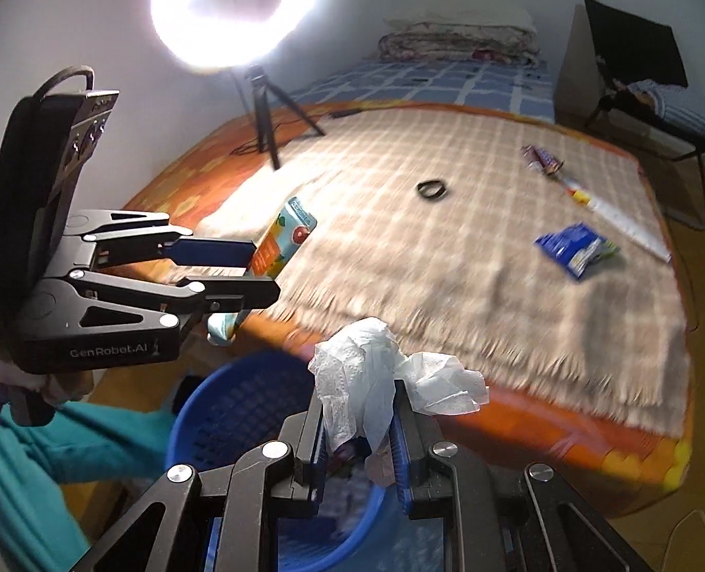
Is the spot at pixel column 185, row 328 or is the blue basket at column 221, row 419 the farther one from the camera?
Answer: The blue basket at column 221, row 419.
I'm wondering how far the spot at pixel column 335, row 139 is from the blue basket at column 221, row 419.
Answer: 507 millimeters.
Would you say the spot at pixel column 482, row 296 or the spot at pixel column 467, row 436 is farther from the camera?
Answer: The spot at pixel column 482, row 296.
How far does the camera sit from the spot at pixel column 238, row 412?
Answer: 381 millimeters.
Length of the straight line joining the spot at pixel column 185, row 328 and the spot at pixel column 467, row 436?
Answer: 215 millimeters.
